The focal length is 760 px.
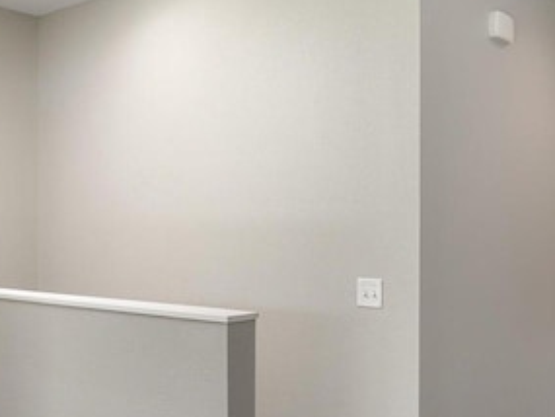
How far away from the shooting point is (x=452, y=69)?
125 inches

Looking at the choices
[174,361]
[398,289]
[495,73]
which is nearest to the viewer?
[174,361]

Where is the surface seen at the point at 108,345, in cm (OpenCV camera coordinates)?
(-55, 45, 247)

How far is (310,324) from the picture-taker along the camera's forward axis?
3.27 meters

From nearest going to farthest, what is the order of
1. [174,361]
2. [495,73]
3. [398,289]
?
1. [174,361]
2. [398,289]
3. [495,73]

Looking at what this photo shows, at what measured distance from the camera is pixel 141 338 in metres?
2.36

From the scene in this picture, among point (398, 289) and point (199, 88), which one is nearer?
point (398, 289)

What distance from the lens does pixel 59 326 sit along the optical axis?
266cm

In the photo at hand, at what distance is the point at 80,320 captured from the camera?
2578 millimetres

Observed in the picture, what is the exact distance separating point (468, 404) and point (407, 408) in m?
0.47

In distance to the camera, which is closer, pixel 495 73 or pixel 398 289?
pixel 398 289

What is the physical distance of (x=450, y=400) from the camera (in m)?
3.11

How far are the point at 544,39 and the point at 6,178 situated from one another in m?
3.13

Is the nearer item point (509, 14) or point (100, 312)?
point (100, 312)

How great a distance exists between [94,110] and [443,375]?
2457mm

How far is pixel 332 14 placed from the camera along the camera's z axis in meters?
3.23

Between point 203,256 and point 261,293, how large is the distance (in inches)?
16.4

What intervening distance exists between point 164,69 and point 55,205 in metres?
1.21

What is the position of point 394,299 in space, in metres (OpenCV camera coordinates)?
(0.46, 0.36, 2.98)

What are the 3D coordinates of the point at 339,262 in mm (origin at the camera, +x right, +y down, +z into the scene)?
(260, 225, 3170)

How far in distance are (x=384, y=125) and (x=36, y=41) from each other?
8.63ft

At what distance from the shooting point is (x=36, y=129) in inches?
186

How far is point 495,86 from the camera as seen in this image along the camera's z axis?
354 centimetres
